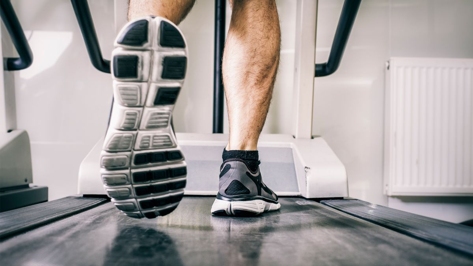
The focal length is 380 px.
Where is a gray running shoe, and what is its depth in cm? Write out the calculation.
Position in the image: (146, 120)
Edges: (140, 216), (149, 16)
Span in the image = √((149 − 140)² + (216 − 16)²) = 200 px
Physical span ≈ 28.7 cm
Distance from the camera = focal length × physical span / span in the image = 380 × 28.7 / 200 = 54.5 cm
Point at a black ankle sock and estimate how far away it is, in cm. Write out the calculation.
Position in the image: (243, 156)
Edges: (223, 151), (259, 162)
Span in the image = √((259 − 223)² + (162 − 151)²) = 38 px
Physical span ≈ 6.8 cm
Distance from the camera = focal length × physical span / span in the image = 380 × 6.8 / 38 = 68.0 cm
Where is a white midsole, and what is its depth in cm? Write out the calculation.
Position in the image: (244, 206)
Edges: (212, 206), (280, 206)
Span in the image = 280 − 212 = 68 px
Physical span ≈ 11.7 cm
Distance from the camera = focal length × physical span / span in the image = 380 × 11.7 / 68 = 65.4 cm
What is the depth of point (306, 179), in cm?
90.8
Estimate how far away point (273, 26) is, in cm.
74.7
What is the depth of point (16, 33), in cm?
94.9
